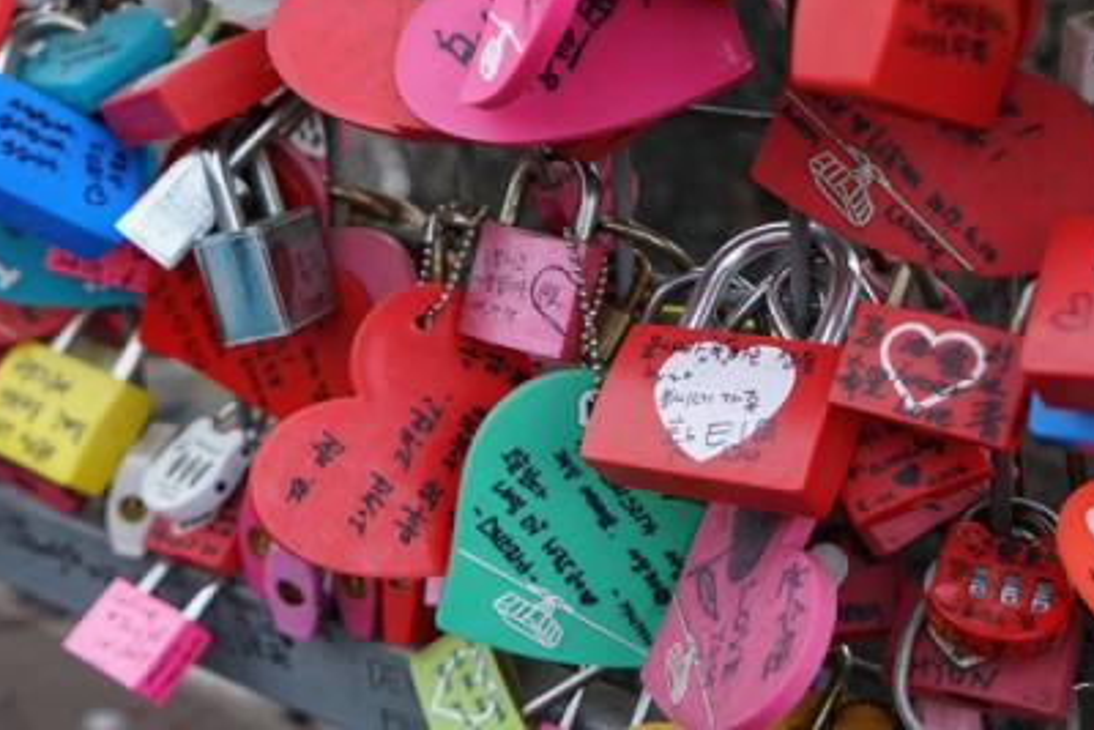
What depth does the camera see the red heart lock seen at (942, 176) at?
A: 1.02 m B: 0.32 m C: 0.47 m D: 0.70 m
C
The red heart lock seen at (942, 176) is how far from the pink heart lock with writing seen at (597, 47)?
A: 0.10 m B: 0.07 m C: 0.14 m
B
